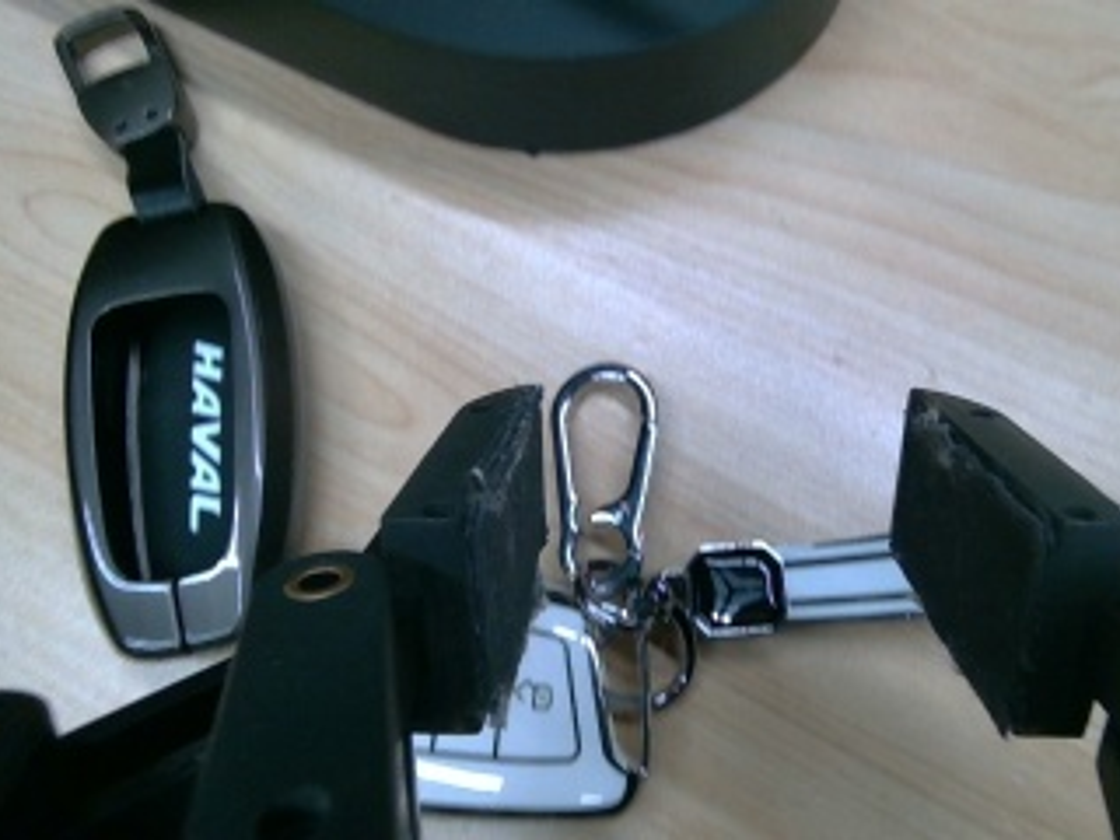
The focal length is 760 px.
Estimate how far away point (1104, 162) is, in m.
0.18
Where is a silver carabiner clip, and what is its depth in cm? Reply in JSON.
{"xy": [603, 579], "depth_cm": 13.7}
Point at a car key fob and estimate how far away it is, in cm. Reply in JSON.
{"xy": [180, 355], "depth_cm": 14.3}
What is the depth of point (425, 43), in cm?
14.8
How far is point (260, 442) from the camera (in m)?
0.14
